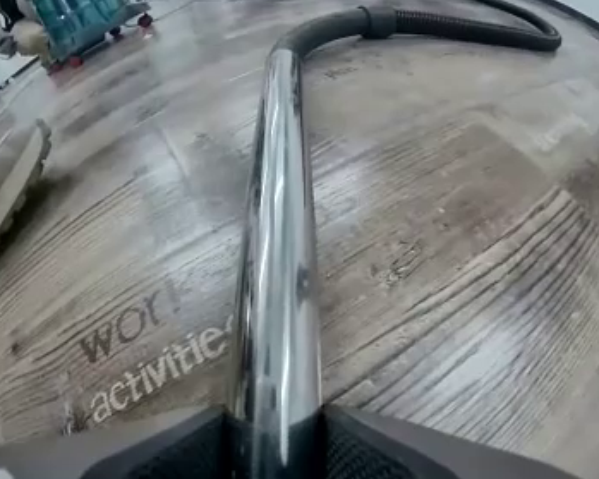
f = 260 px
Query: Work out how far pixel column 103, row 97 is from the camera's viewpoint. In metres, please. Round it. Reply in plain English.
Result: In this image, the depth of pixel column 103, row 97 is roughly 0.21 m.
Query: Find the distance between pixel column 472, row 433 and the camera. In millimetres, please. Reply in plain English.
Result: The depth of pixel column 472, row 433 is 89 mm.
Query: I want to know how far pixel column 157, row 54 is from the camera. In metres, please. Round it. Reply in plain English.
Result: The camera is separated from pixel column 157, row 54 by 0.25 m.
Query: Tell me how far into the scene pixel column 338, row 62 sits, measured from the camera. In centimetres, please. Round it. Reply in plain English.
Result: The depth of pixel column 338, row 62 is 22 cm.
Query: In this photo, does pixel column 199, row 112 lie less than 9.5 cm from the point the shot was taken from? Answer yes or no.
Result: no
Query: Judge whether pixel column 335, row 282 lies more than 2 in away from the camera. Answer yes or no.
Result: yes
